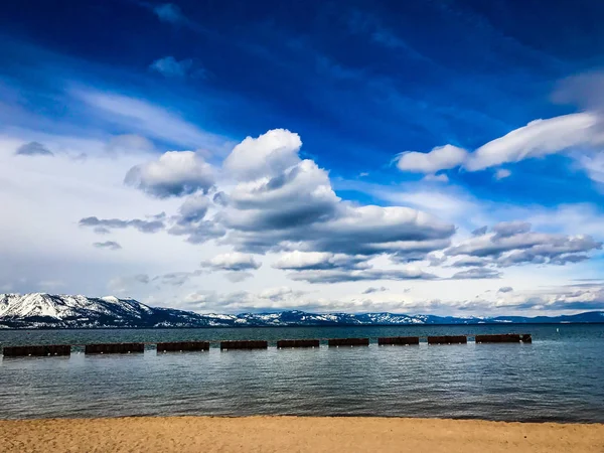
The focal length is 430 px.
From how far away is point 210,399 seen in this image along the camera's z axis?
37.7 m

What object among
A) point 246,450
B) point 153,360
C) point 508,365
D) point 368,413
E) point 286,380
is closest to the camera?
point 246,450

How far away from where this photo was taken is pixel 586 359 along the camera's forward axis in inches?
2766

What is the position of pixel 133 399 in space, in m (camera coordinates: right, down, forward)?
(-14.66, 15.01, 37.78)

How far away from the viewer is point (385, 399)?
36469mm

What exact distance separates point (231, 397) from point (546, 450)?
84.3ft

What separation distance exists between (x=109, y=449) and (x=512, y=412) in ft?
87.0

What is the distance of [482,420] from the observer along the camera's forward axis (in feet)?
91.9

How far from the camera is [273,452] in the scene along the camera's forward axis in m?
20.9

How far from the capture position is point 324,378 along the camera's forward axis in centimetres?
5069

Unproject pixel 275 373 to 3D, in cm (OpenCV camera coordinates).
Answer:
(-343, 1898, 5591)

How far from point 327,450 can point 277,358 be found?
6008cm

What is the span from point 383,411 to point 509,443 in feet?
35.6

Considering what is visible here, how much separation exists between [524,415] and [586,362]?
1752 inches

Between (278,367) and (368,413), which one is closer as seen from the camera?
(368,413)

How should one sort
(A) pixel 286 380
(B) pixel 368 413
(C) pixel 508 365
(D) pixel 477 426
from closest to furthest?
(D) pixel 477 426, (B) pixel 368 413, (A) pixel 286 380, (C) pixel 508 365

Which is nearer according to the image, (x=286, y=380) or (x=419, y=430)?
(x=419, y=430)

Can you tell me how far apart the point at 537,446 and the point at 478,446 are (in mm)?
2994

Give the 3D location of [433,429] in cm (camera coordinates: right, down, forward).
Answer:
(758, 1170, 2506)

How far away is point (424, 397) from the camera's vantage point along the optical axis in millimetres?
37125

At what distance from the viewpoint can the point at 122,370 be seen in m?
60.7

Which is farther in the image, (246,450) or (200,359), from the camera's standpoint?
(200,359)

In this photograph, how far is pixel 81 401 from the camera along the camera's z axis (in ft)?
122
